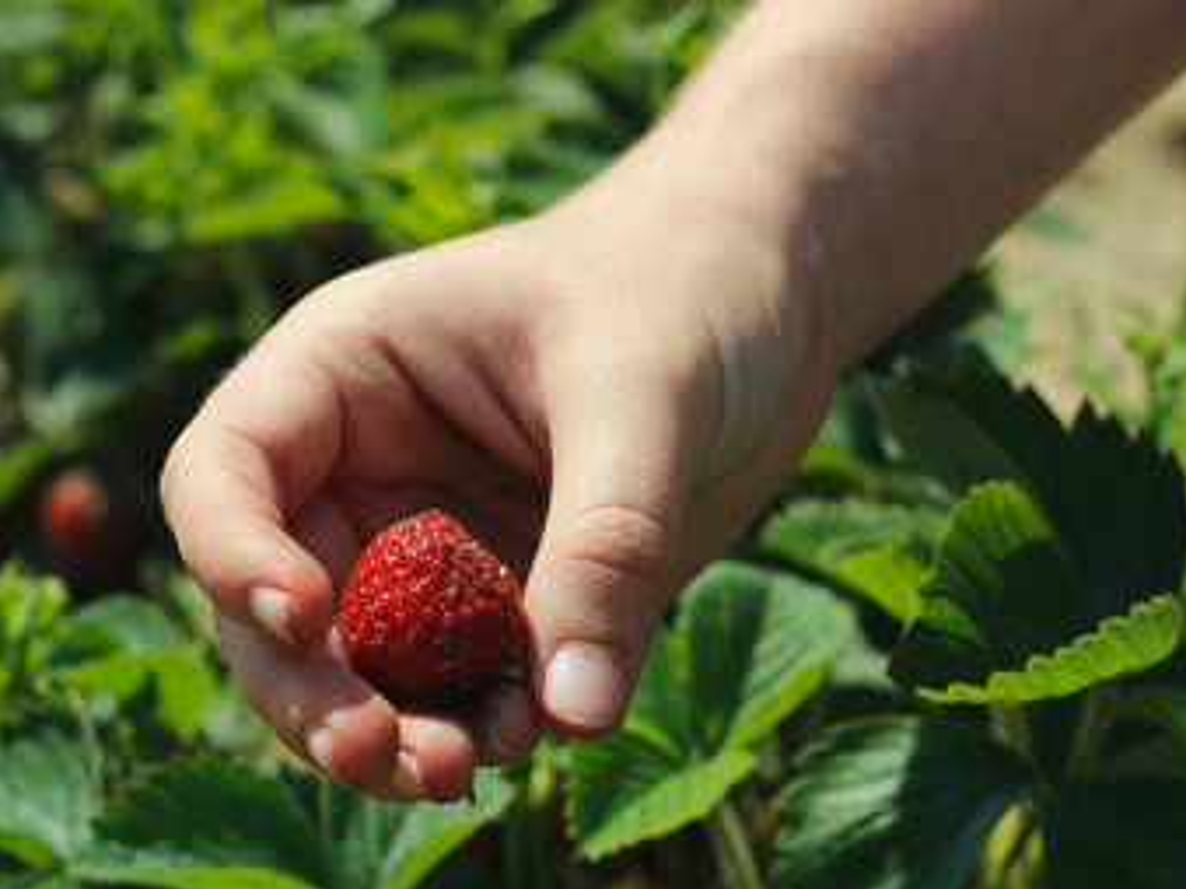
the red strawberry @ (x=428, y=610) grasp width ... 2.4 cm
